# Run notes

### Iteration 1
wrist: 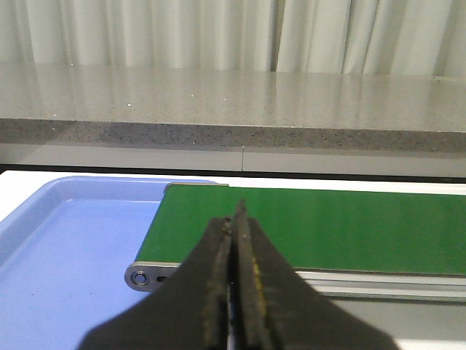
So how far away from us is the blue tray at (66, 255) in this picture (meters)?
0.412 m
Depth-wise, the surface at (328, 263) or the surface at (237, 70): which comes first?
The surface at (328, 263)
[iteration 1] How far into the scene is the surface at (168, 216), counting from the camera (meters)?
0.378 m
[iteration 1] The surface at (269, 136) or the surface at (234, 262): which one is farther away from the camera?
The surface at (269, 136)

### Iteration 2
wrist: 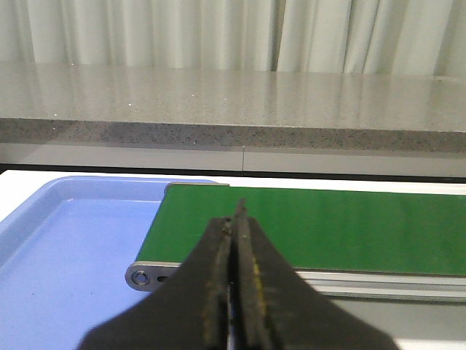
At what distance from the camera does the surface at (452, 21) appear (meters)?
1.089 m
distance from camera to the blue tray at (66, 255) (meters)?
0.413 m
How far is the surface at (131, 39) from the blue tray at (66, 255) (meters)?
0.860 m
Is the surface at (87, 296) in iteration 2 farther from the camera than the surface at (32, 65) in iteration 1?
No

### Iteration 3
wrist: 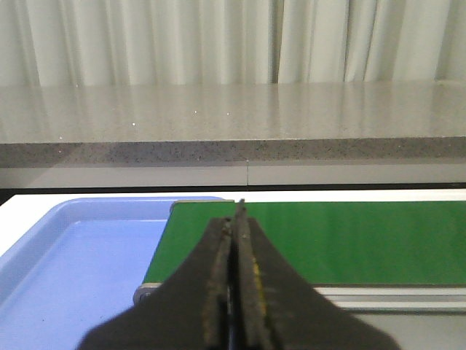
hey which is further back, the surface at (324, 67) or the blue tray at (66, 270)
The surface at (324, 67)

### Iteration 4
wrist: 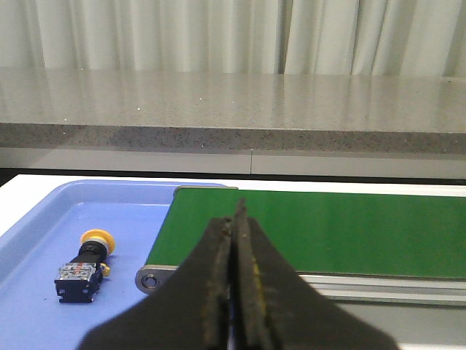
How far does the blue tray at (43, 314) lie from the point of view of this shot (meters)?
0.342 m
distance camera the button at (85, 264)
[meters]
0.363 m
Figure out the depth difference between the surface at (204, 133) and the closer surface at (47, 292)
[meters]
0.234 m
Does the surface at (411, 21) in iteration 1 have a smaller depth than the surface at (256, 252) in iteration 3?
No
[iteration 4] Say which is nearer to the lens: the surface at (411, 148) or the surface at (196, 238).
The surface at (196, 238)
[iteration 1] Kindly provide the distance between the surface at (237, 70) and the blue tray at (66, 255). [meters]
0.852 m
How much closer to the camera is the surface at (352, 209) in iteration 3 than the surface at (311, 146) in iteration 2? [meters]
0.186 m
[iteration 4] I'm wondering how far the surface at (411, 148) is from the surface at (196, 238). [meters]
0.423 m
